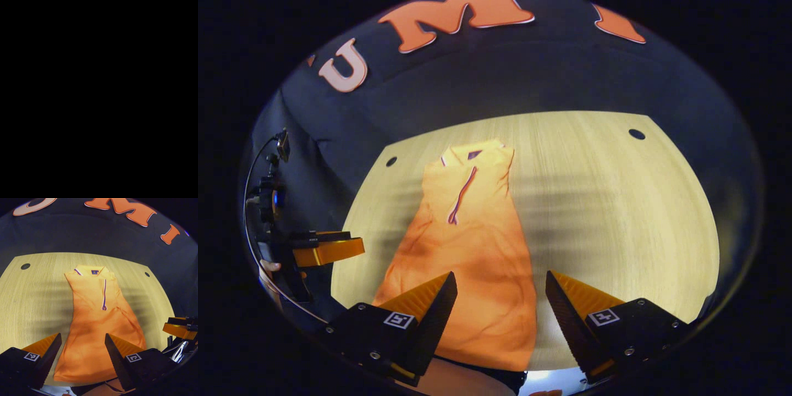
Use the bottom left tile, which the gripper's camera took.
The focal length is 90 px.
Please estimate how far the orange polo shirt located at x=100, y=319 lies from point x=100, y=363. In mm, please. That's roughly 185 millimetres.
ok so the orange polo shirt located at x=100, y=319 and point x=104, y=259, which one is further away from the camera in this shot The farther one is point x=104, y=259.
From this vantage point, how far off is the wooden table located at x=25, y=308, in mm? Its depth is about 239 millimetres.
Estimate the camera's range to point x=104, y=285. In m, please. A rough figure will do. Point x=104, y=285 sits about 0.40 metres away.
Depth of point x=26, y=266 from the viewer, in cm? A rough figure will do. It's roughly 34 centimetres from the lens.
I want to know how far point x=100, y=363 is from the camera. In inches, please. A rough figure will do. It's roughly 9 inches from the lens.
